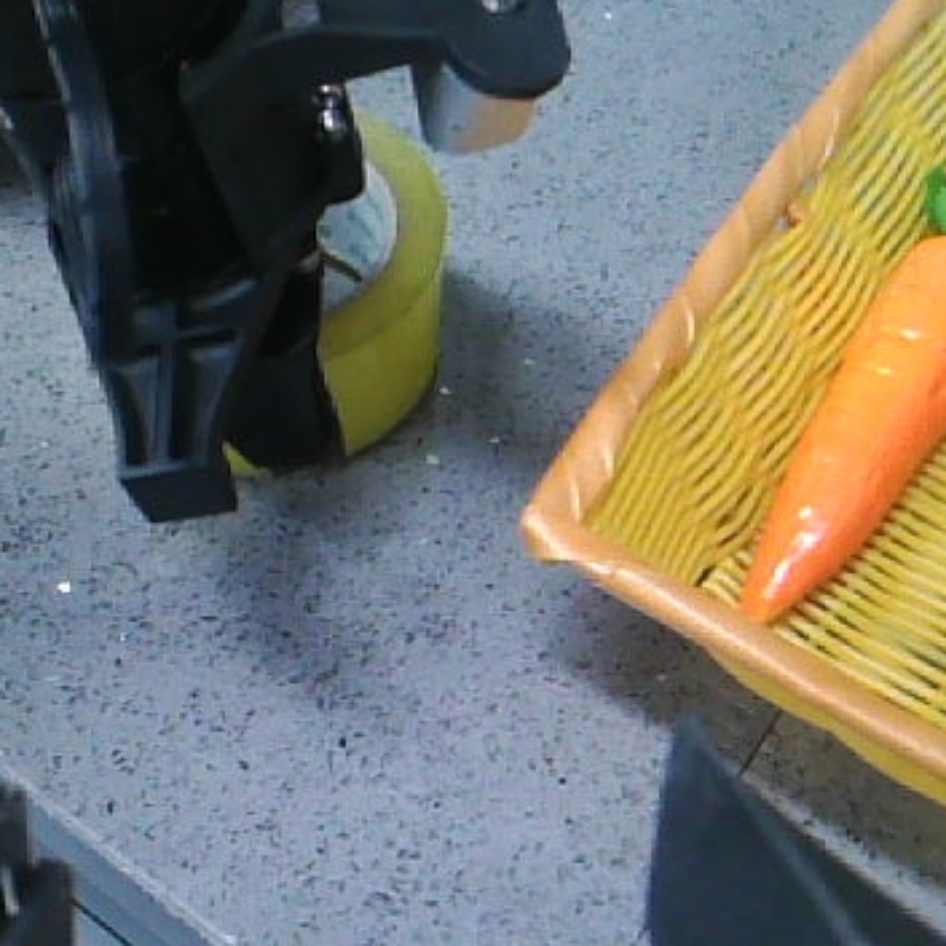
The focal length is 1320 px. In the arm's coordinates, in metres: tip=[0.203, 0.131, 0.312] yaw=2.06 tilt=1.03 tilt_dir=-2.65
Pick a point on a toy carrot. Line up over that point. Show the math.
Toy carrot: pixel (936, 333)
Going straight down, the gripper lands: below the picture
Offset right in the picture ≈ 0.161 m
Offset up in the picture ≈ 0.212 m
Picture right, in the arm's axes = (cos(yaw), sin(yaw)) = (cos(2.06), sin(2.06)) = (-0.470, 0.883)
Picture up, in the arm's axes = (-sin(yaw), cos(yaw)) = (-0.883, -0.470)
Move = offset right × picture right + offset up × picture up = 0.161 × (-0.470, 0.883) + 0.212 × (-0.883, -0.470) = (-0.263, 0.043) m
New position = tip + move = (0.203, 0.131) + (-0.263, 0.043) = (-0.060, 0.174) m
Length of the move = √((-0.263)² + 0.043²) = 0.266 m
Lined up before moving (within 0.02 m)? 0.266 ≥ 0.02, so no
